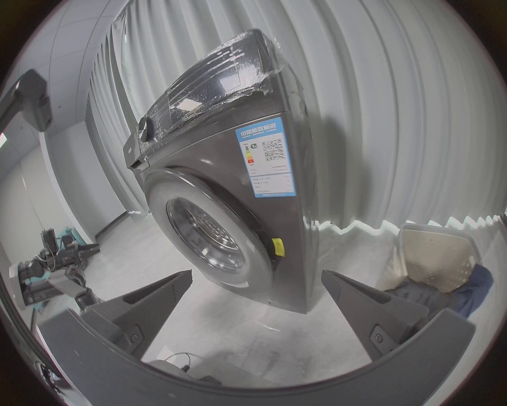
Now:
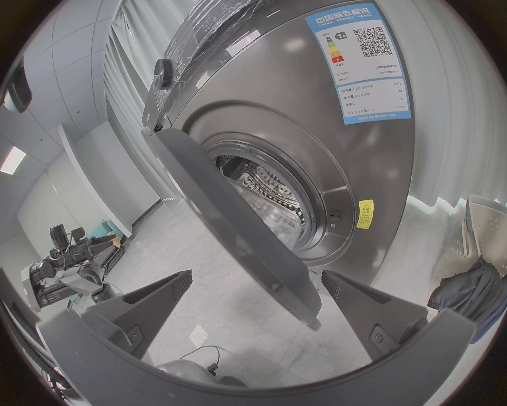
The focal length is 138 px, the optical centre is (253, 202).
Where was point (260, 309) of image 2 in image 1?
[221, 322]
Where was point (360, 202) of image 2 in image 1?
[273, 239]
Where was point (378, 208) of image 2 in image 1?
[286, 244]
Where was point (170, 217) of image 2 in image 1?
[135, 232]
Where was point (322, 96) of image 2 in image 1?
[242, 180]
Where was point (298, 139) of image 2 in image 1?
[231, 200]
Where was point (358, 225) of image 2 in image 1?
[276, 253]
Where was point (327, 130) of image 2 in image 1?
[246, 198]
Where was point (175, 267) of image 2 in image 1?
[140, 283]
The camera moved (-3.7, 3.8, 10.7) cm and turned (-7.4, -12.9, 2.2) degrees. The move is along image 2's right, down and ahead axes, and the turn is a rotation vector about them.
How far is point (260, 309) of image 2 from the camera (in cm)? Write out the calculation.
In image 1: (221, 322)
Lens distortion: too large to triangulate
Estimated depth ≈ 52.3 cm
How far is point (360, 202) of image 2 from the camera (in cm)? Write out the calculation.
In image 1: (273, 239)
Lens distortion: too large to triangulate
Estimated depth ≈ 15.0 cm
